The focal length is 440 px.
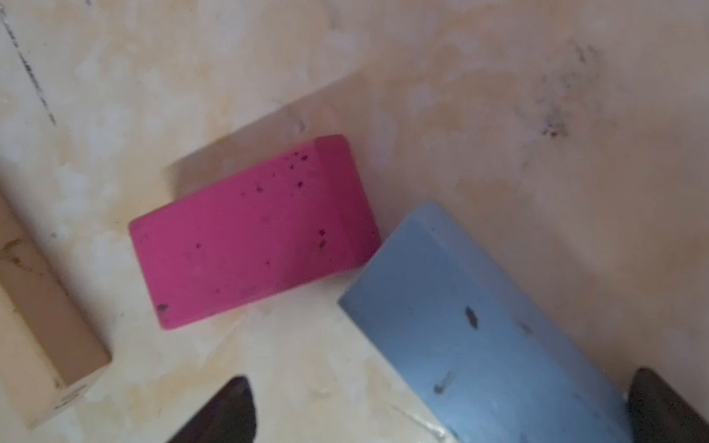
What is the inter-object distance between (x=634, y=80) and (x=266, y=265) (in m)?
0.092

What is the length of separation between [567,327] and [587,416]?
2.0 cm

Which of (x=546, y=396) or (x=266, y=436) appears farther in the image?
(x=266, y=436)

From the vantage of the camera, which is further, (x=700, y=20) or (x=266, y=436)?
(x=266, y=436)

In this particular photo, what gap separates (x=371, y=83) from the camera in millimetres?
107

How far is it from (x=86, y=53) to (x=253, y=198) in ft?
0.262

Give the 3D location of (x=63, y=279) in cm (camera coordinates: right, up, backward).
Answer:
(-9.3, -1.6, -16.9)

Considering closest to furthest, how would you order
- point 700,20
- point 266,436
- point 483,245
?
point 700,20
point 483,245
point 266,436

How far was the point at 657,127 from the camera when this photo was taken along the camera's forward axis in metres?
0.081

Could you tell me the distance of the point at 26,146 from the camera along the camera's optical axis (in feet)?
0.541

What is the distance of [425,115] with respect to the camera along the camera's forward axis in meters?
0.102

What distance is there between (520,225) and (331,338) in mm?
59

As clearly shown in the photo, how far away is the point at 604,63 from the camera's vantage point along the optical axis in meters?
0.083

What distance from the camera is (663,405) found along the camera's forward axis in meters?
0.078

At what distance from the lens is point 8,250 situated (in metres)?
0.165

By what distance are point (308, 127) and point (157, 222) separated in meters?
0.044

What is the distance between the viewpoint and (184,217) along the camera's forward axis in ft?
0.395

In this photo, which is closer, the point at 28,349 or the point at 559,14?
the point at 559,14

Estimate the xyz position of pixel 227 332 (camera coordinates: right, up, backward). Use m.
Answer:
(-0.035, -0.029, -0.142)

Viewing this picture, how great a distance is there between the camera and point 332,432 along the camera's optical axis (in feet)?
0.435

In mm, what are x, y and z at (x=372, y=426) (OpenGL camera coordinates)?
(6, -50, -127)

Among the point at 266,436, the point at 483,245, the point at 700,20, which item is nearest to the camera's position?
the point at 700,20
